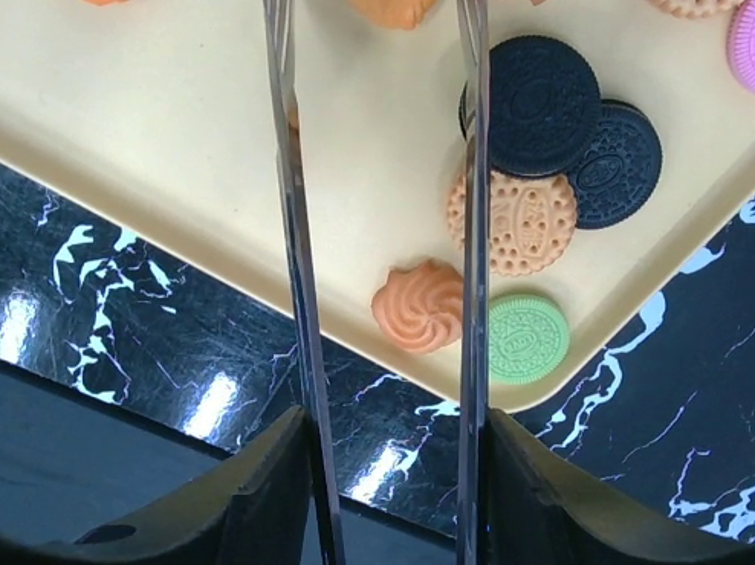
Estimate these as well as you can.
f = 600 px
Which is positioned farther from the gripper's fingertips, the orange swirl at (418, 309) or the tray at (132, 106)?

the tray

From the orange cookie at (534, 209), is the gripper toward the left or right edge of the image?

left

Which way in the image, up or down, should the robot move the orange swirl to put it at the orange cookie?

up

